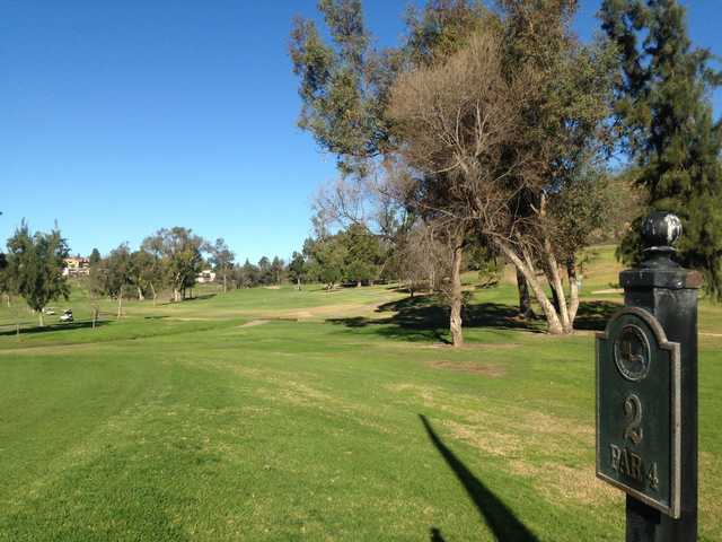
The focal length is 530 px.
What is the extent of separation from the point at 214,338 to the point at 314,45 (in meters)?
19.1

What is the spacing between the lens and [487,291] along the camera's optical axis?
67.9 m

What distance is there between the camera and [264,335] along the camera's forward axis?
114 ft

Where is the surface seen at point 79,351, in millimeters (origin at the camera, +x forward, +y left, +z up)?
(23531, 12460, -3571)

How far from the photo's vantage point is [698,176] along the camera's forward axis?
87.1ft

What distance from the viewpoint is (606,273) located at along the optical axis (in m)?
72.5

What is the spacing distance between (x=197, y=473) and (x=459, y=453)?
3.96 meters

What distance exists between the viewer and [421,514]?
568cm

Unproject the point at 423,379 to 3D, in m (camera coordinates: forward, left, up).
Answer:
(15.15, -1.78, -3.10)

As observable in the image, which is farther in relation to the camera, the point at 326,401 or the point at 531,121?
the point at 531,121

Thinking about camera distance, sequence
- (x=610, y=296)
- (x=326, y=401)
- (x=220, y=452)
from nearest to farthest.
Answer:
(x=220, y=452) → (x=326, y=401) → (x=610, y=296)

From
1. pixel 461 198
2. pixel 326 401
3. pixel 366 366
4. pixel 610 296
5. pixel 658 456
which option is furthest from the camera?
pixel 610 296

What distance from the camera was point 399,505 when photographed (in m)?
5.84

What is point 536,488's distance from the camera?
6879mm

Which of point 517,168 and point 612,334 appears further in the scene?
point 517,168

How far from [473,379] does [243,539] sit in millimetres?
11981

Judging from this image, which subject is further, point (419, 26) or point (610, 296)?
point (610, 296)

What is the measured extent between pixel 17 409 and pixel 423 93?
19.8m

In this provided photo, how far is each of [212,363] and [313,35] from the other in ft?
74.4

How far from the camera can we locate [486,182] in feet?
83.9

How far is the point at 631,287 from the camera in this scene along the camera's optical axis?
8.90ft

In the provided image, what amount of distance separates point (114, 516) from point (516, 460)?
5609mm

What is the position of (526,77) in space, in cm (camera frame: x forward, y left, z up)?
(2538, -789, 924)
